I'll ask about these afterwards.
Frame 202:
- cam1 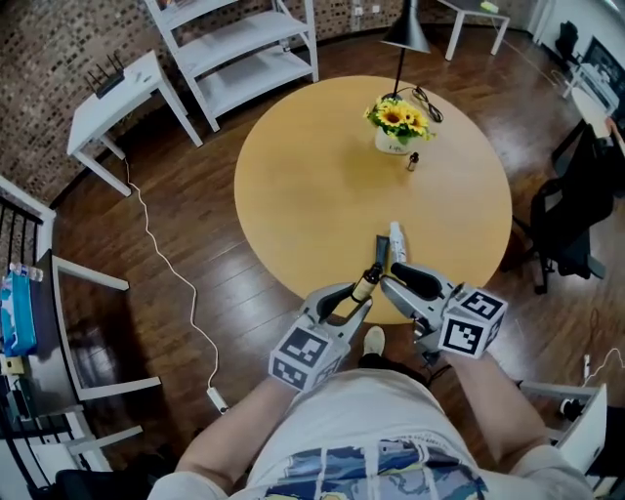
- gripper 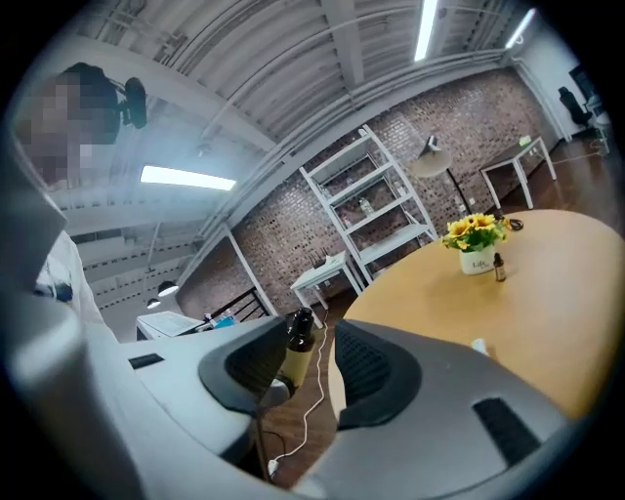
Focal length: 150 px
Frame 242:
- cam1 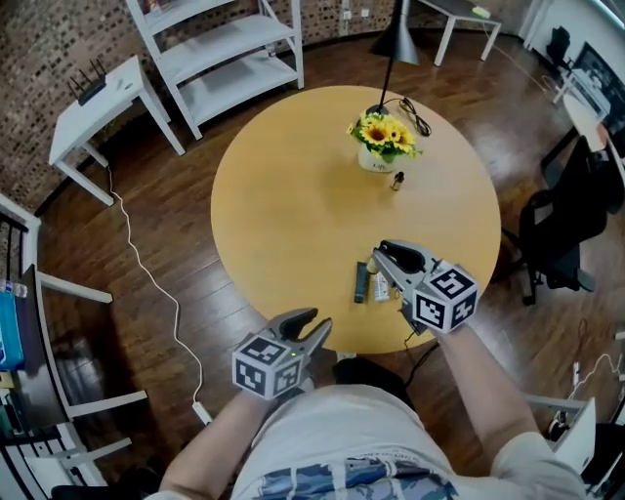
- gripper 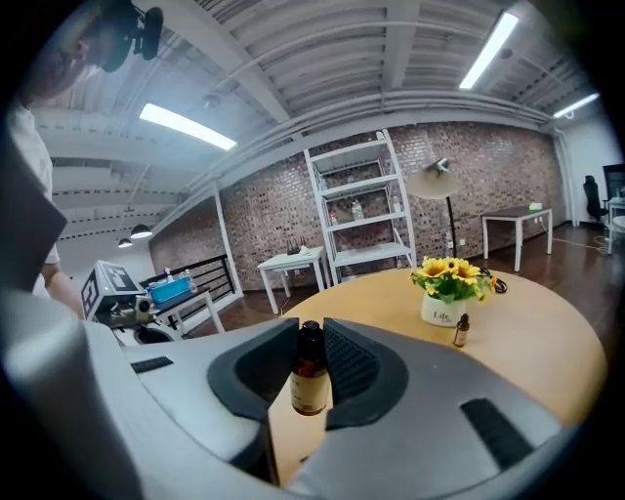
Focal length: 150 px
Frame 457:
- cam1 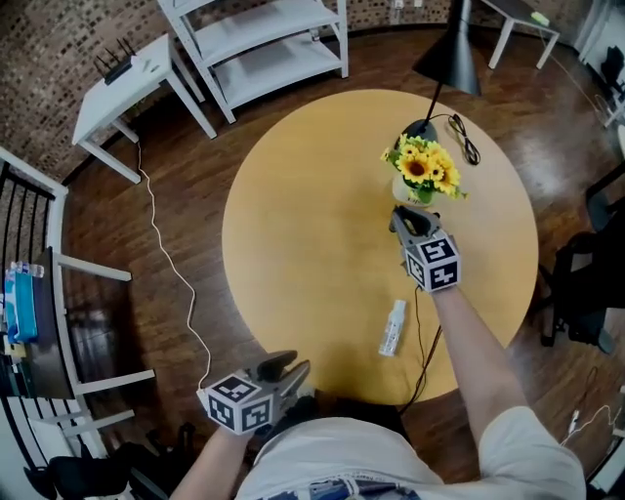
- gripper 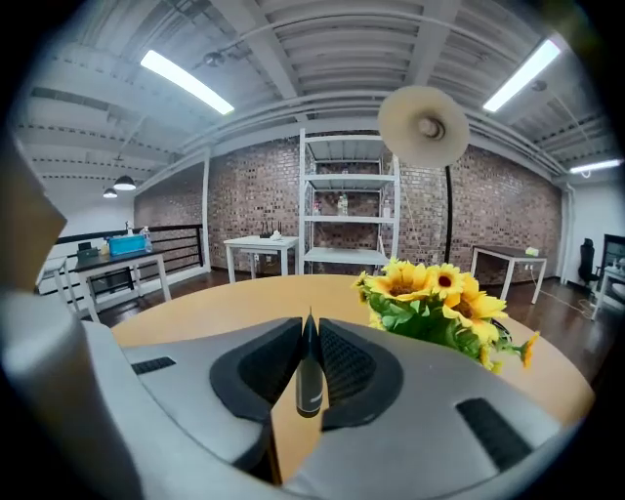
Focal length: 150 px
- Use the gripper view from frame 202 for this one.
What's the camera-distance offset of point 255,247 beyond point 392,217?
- 0.97 m.
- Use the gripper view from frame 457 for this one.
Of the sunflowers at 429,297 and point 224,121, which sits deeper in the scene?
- Point 224,121.
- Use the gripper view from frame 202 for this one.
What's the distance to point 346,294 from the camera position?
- 2.54 m.
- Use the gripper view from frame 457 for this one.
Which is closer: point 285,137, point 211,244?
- Point 285,137.
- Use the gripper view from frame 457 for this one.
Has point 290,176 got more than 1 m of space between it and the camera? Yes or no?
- Yes.
